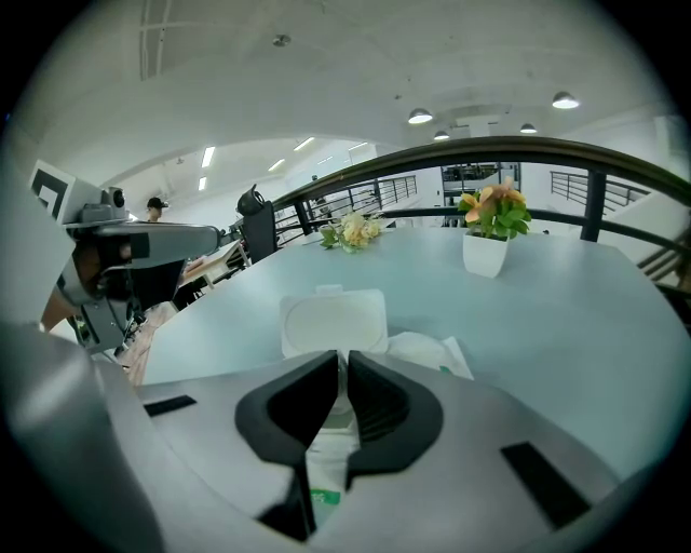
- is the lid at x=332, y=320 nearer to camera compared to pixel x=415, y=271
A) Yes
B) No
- A) Yes
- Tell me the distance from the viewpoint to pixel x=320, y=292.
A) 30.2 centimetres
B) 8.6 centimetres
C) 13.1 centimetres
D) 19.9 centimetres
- C) 13.1 centimetres
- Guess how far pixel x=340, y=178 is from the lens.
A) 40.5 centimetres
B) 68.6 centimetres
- B) 68.6 centimetres
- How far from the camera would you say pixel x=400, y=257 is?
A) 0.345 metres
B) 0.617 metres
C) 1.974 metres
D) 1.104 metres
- A) 0.345 metres
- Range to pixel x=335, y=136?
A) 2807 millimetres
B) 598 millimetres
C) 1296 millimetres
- A) 2807 millimetres
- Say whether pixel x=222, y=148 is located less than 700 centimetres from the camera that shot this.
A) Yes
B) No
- A) Yes
